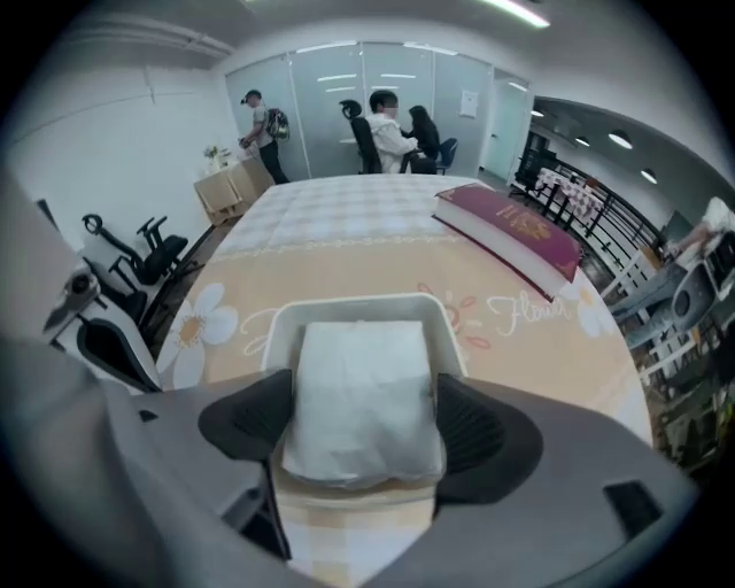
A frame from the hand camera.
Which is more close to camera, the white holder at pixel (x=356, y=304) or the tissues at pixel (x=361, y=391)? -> the tissues
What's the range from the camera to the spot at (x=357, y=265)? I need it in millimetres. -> 246 mm
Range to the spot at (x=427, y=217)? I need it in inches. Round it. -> 13 in
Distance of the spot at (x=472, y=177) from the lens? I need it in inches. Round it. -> 110 in
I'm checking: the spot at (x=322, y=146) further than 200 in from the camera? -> nope
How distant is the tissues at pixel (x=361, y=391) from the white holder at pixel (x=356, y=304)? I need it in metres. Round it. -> 0.06 m
